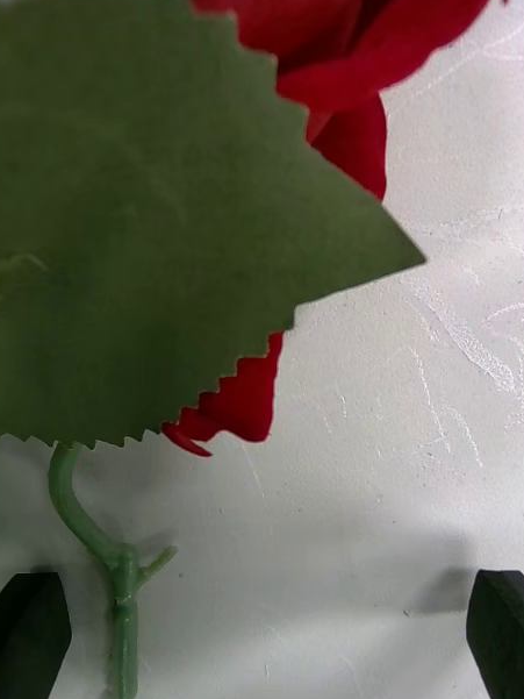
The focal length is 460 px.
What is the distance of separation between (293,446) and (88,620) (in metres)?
0.063

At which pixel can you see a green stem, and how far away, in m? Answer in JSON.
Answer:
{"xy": [121, 614], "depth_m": 0.101}

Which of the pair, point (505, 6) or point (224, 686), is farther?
point (224, 686)

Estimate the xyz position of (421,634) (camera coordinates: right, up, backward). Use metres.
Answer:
(0.038, -0.068, -0.107)

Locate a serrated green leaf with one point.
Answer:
(148, 230)

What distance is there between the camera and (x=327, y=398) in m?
0.093

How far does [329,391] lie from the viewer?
93 millimetres

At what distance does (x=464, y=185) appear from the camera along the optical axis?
8.5 centimetres

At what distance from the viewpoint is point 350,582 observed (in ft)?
0.337

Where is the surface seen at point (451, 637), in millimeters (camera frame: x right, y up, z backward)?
(46, -69, -108)

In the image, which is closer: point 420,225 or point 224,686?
point 420,225

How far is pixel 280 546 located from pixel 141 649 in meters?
0.042

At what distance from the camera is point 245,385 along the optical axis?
0.091 m

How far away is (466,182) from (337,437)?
55mm

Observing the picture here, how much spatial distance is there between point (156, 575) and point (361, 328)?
0.070 m

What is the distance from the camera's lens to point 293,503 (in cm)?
9.8

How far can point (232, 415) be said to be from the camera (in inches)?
3.63

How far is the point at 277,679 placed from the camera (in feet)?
0.353
